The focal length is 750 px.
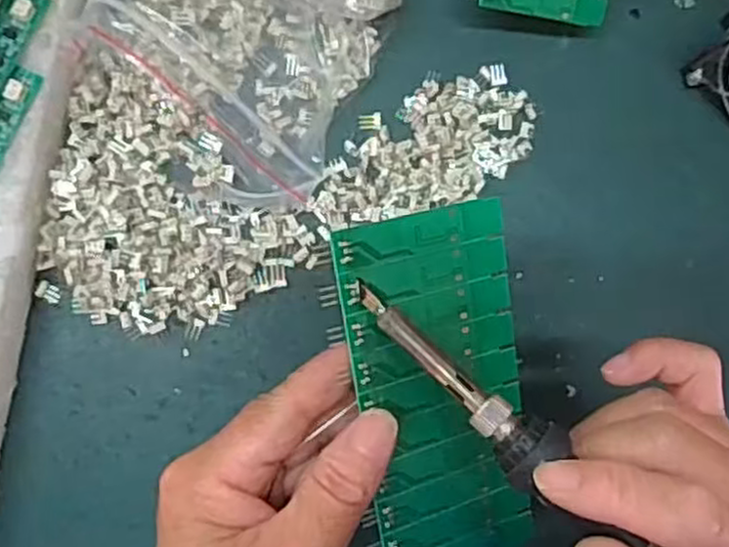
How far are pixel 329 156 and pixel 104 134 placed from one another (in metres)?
0.105

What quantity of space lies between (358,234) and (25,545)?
23.8cm

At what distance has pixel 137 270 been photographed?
0.351 metres

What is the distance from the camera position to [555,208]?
37.4cm

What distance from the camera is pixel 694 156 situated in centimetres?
37.7

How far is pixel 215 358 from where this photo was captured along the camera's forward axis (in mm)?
366

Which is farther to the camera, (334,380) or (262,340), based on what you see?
(262,340)

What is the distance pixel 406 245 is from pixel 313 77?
0.153m

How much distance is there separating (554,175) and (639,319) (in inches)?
3.43

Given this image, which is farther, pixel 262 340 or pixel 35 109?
pixel 262 340

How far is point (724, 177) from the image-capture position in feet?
1.241

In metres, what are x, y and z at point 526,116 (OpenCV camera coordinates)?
(0.082, -0.078, 0.374)

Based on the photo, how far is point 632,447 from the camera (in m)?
0.223

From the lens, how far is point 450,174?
1.202 feet

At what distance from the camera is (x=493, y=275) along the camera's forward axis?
262 mm

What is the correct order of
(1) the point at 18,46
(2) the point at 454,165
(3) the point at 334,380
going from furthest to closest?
(2) the point at 454,165, (1) the point at 18,46, (3) the point at 334,380

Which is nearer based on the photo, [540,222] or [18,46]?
[18,46]

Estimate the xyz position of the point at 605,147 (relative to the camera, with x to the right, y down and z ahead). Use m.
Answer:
(0.123, -0.064, 0.375)

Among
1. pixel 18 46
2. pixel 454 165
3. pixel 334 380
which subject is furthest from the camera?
pixel 454 165

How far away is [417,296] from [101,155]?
0.608 feet

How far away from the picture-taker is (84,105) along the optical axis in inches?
14.13

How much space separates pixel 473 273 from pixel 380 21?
17.1 centimetres

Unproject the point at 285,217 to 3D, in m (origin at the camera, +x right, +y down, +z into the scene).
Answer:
(-0.037, -0.027, 0.365)
